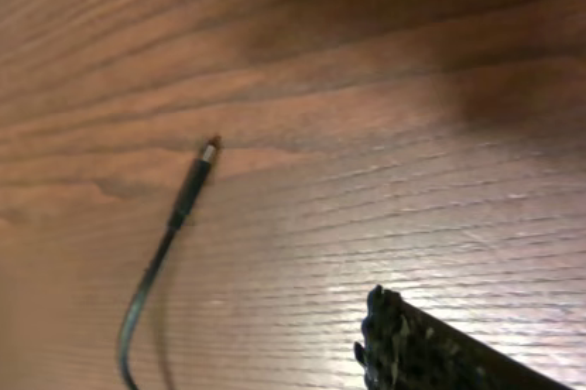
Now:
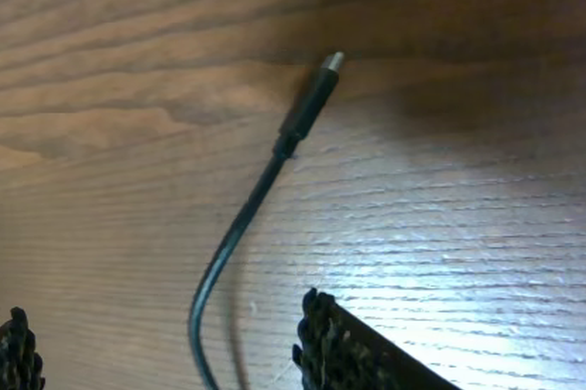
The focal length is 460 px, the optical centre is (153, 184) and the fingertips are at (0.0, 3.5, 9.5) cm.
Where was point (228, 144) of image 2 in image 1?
[144, 213]
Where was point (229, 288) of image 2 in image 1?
[159, 329]
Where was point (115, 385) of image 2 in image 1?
out of view
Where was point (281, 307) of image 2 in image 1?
[202, 342]
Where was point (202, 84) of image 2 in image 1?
[122, 165]
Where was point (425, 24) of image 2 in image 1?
[269, 123]
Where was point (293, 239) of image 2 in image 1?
[202, 288]
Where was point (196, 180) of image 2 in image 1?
[125, 242]
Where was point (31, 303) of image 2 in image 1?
[7, 344]
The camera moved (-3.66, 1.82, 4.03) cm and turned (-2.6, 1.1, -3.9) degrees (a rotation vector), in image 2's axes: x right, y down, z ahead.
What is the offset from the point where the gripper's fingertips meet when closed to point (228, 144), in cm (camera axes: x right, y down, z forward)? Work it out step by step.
In image 1: (144, 213)
Lens distortion: small
Without the rotation = (144, 213) rotated by (2.6, -1.1, 3.9) degrees = (134, 191)
Shift in x = 134 - 228 = -94 px
Pixels from centre = 134 - 153 = -19 px
Depth = (focal length · move right - pixels from centre · move ahead) / shift = (460 · (-3.66) - (-19) · 4.03) / (-94) = (-1683.6 - (-76.57)) / (-94) = -1607.03 / (-94) = 17.1 cm
Right of the camera = (x - centre x) · depth / focal length = (228 - 153) · 17.1 / 460 = 2.8 cm
Down from the camera = (y - centre y) · depth / focal length = (144 - 184) · 17.1 / 460 = -1.5 cm
Offset = (right, down, depth) - fingertips = (2.8, -1.5, 17.1) - (0.0, 3.5, 9.5) = (2.8, -5.0, 7.6) cm
If I closed now, would that point be between the fingertips? no
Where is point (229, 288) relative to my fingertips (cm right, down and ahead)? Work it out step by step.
In image 1: (159, 329)
Lens distortion: small
Without the rotation = (159, 329) rotated by (2.6, -1.1, 3.9) degrees = (141, 306)
Shift in x = 141 - 229 = -88 px
Pixels from centre = 141 - 153 = -12 px
Depth = (focal length · move right - pixels from centre · move ahead) / shift = (460 · (-3.66) - (-12) · 4.03) / (-88) = (-1683.6 - (-48.36)) / (-88) = -1635.24 / (-88) = 18.6 cm
Right of the camera = (x - centre x) · depth / focal length = (229 - 153) · 18.6 / 460 = 3.1 cm
Down from the camera = (y - centre y) · depth / focal length = (288 - 184) · 18.6 / 460 = 4.2 cm
Offset = (right, down, depth) - fingertips = (3.1, 4.2, 18.6) - (0.0, 3.5, 9.5) = (3.1, 0.7, 9.1) cm
If I closed now, would that point be between the fingertips? no
